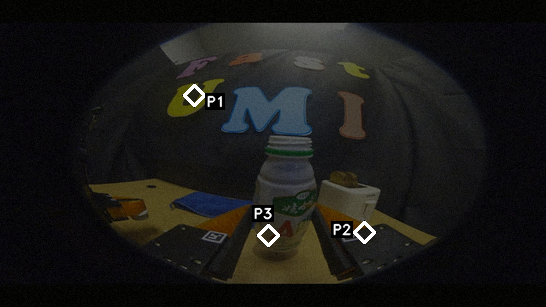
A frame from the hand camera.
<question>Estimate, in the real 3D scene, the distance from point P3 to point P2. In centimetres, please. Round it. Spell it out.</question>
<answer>ten centimetres</answer>
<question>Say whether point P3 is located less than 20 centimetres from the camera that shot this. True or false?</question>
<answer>true</answer>
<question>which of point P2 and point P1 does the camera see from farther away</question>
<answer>point P1</answer>
